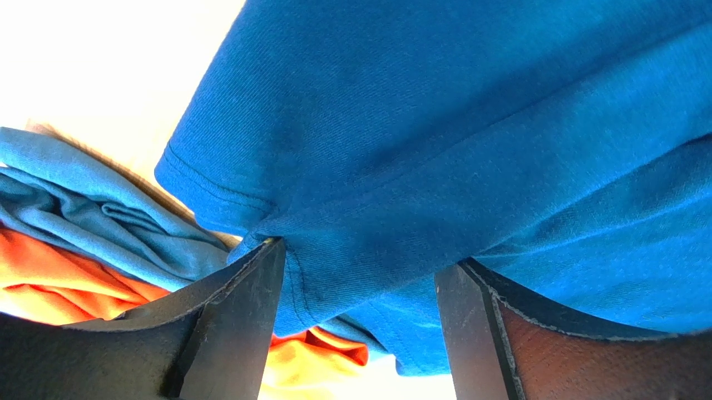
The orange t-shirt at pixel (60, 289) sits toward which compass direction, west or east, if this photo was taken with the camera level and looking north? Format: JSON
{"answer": "west"}

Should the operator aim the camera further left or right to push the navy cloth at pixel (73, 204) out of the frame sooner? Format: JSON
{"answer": "right"}

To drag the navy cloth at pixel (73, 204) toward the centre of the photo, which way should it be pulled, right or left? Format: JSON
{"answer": "right"}

